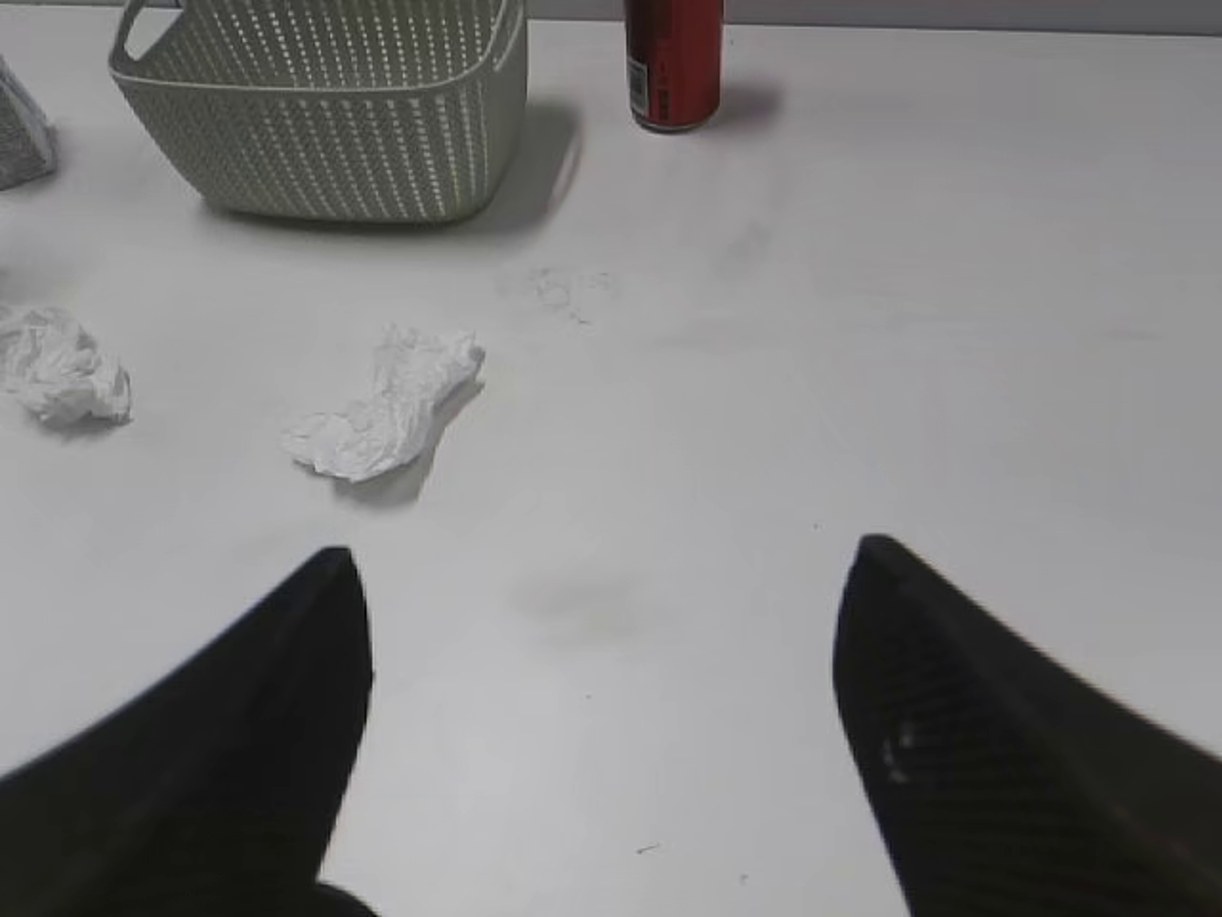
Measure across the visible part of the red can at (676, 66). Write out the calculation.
Actual size ≈ 5.4 cm
Edges: (627, 66), (720, 66)
Size in the image = 720 - 627 = 93 px
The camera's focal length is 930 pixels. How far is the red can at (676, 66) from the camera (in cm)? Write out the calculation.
Depth = focal length × actual size / size in the image = 930 × 5.4 / 93 = 54.0 cm
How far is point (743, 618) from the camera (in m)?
0.348
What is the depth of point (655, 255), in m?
0.487
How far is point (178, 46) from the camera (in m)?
0.521
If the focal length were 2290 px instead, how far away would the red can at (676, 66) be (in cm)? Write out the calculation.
Depth = focal length × actual size / size in the image = 2290 × 5.4 / 93 = 133.0 cm
